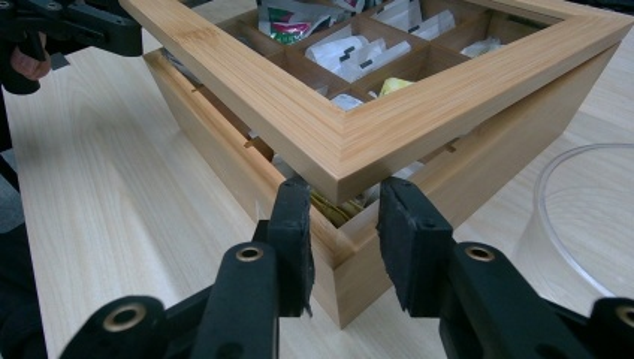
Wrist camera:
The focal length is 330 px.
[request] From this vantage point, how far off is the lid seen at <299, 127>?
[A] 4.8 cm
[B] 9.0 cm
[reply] [B]
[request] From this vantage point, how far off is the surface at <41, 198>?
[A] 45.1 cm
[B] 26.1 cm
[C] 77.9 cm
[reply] [B]
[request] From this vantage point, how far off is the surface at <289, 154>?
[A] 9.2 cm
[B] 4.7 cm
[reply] [A]
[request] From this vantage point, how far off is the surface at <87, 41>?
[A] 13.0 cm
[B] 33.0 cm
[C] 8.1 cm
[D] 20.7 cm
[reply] [D]
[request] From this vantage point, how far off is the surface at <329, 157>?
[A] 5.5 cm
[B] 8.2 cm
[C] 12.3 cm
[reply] [B]
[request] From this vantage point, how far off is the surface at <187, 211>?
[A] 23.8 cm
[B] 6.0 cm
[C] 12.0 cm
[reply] [A]
